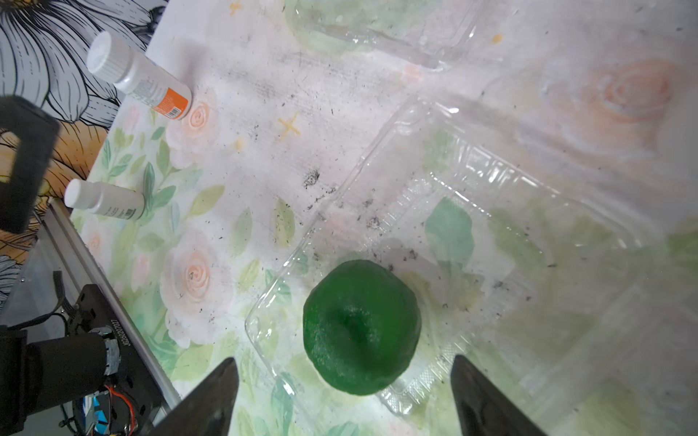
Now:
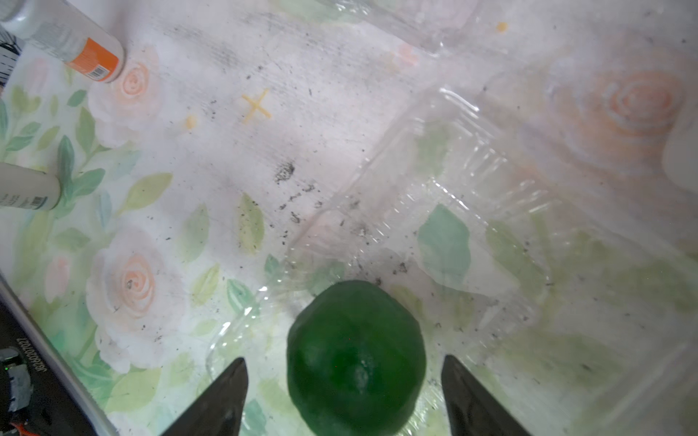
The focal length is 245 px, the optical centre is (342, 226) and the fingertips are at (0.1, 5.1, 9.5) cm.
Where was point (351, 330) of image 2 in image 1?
[353, 299]
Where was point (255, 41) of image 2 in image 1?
[288, 76]
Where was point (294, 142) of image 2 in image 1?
[319, 153]
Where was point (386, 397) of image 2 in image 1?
[385, 349]
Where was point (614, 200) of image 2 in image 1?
[613, 184]
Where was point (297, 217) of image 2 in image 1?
[322, 215]
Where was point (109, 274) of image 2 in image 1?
[177, 267]
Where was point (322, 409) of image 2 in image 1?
[335, 358]
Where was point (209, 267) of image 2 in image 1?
[252, 260]
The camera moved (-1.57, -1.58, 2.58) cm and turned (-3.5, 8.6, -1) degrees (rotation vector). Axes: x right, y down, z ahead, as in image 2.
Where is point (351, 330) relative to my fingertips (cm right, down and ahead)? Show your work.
Same point in image 1: (353, 299)
Lens distortion: small
Without the rotation = (353, 299) rotated by (3.5, -8.6, 1) degrees = (315, 283)
Disparity in y = 283 − 330 = -47 px
Pixels from centre = 283 − 226 = 57 px
Depth = (focal length × move down − pixels from centre × move ahead) ÷ disparity = (245 × (-1.58) − 57 × 2.58) ÷ (-47) = (-387.1 − 147.06) ÷ (-47) = -534.16 ÷ (-47) = 11.4 cm
Right of the camera ≈ 0.4 cm
Down from the camera ≈ 4.5 cm
Offset = (right, down, depth) − fingertips = (0.4, 4.5, 11.4) − (0.1, 5.1, 9.5) = (0.3, -0.6, 1.9) cm
Between the fingers? no
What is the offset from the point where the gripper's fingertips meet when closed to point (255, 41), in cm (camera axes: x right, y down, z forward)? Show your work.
Same point in image 1: (288, 76)
Lens distortion: small
Without the rotation = (288, 76) rotated by (3.5, -8.6, 1) degrees = (248, 45)
Disparity in x = 248 − 255 = -7 px, too small to triangulate
Estimated depth ≈ 19.6 cm
Right of the camera ≈ -7.0 cm
Down from the camera ≈ -13.9 cm
Offset = (right, down, depth) − fingertips = (-7.0, -13.9, 19.6) − (0.1, 5.1, 9.5) = (-7.1, -19.0, 10.1) cm
Between the fingers? no
